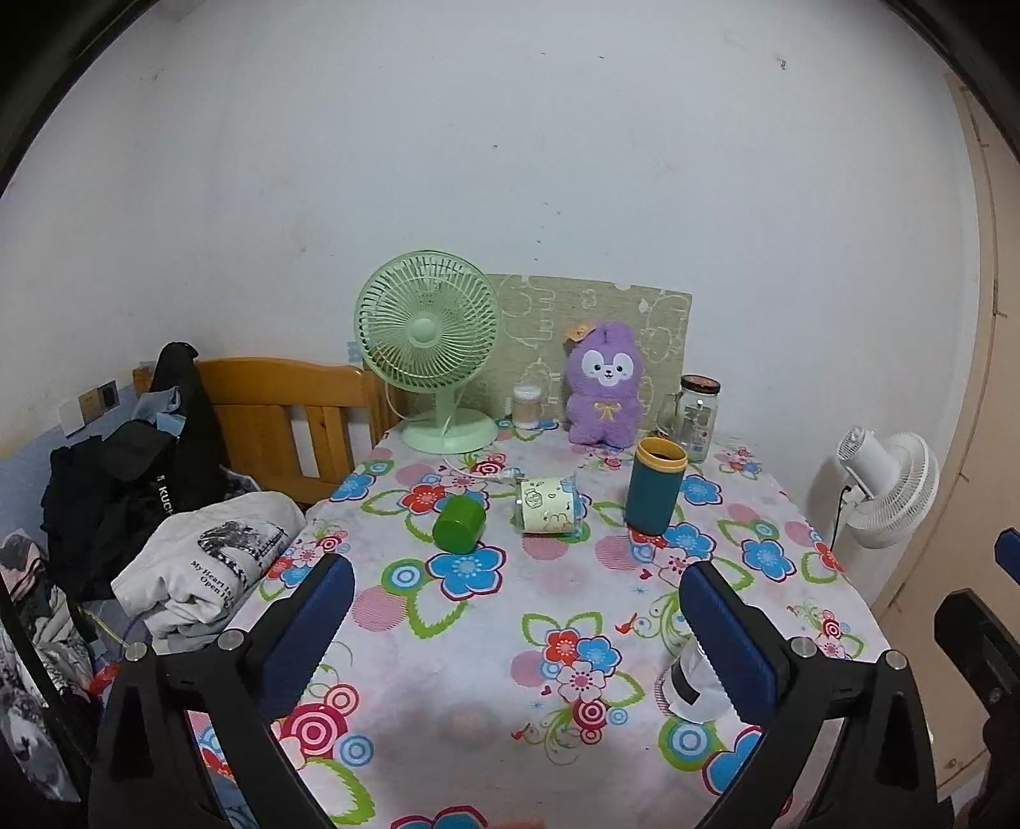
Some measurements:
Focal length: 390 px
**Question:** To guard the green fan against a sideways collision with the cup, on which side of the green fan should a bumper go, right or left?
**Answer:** right

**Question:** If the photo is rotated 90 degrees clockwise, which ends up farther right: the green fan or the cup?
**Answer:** the green fan

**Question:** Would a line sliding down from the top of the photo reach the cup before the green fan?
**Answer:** no

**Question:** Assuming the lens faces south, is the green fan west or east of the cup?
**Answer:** east

